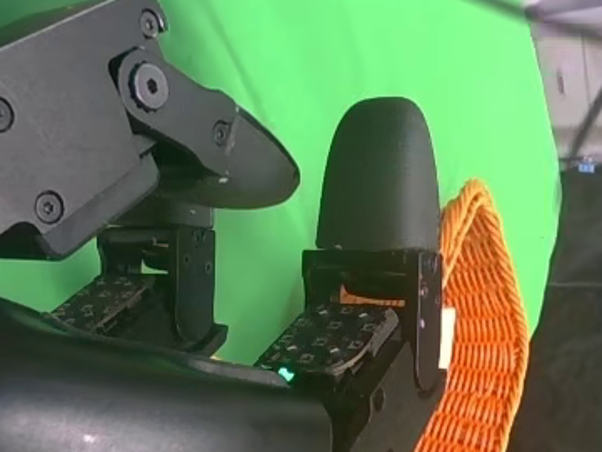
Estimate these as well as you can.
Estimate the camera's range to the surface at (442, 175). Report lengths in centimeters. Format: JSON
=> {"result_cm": 58.4}
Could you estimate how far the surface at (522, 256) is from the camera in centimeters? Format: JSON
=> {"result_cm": 75.5}
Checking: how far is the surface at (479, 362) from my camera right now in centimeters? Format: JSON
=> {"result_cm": 51.2}
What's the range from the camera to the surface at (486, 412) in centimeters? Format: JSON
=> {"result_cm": 48.3}
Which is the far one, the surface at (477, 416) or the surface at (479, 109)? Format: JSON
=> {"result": "surface at (479, 109)"}
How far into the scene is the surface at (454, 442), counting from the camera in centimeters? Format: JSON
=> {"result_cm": 46.8}
